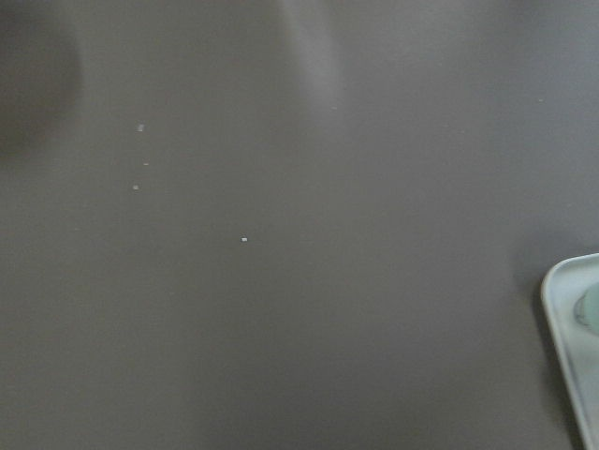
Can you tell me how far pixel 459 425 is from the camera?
38.1 cm

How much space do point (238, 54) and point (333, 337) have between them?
288mm

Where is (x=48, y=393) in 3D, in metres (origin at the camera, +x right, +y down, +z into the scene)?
(-0.221, 0.146, 0.381)

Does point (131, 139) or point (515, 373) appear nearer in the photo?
point (515, 373)

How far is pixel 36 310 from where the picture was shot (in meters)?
0.392

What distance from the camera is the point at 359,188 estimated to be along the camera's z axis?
413mm

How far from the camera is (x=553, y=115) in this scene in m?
0.427

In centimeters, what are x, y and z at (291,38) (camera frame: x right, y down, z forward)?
(-0.8, -18.9, 43.6)

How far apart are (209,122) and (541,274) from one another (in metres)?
0.344

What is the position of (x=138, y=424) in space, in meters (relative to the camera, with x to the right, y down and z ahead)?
(-0.141, 0.171, 0.378)

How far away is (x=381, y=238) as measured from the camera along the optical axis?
1.331ft

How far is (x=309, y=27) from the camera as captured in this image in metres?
0.438

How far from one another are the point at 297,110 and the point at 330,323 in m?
0.206

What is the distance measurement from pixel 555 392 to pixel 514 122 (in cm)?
25.3

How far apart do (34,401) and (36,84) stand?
29.7 cm

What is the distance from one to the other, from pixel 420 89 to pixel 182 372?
34.9 centimetres

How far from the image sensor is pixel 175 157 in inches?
16.36

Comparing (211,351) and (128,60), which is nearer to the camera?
(211,351)

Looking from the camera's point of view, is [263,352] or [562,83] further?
[562,83]

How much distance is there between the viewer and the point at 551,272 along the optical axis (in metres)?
0.397

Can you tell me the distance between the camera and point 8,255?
39.9 centimetres
